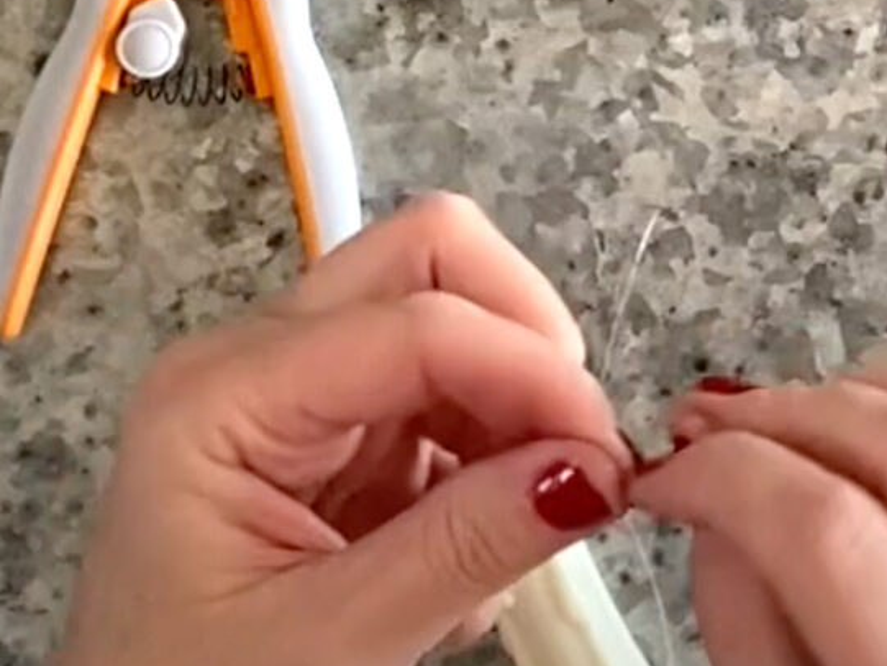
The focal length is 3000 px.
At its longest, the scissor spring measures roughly 1.1 inches.
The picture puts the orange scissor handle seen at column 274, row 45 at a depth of 26.5 inches.
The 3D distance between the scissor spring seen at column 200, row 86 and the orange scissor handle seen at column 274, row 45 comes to 0.9 inches.
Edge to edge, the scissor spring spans 0.4 inches.
